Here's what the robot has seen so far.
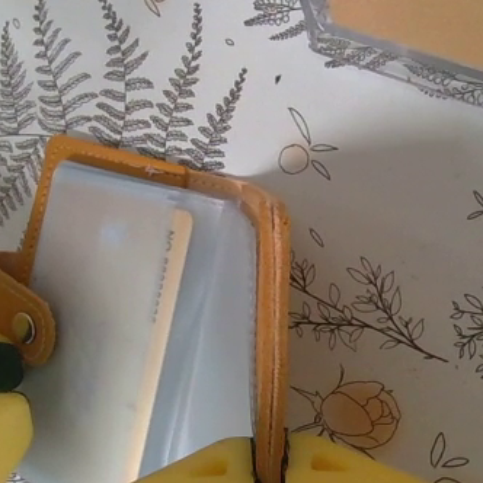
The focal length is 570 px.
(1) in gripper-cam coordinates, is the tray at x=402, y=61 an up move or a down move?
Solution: up
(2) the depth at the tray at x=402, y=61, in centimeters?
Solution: ~13.4cm
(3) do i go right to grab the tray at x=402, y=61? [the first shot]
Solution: yep
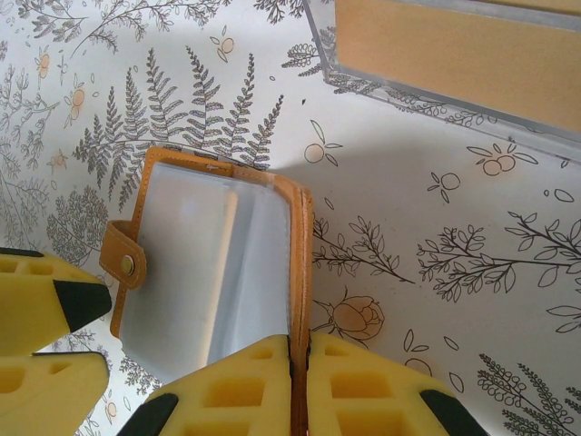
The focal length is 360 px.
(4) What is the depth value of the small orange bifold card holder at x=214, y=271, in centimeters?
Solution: ~14.0cm
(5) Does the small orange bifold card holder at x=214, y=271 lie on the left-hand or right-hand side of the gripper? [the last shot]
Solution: left
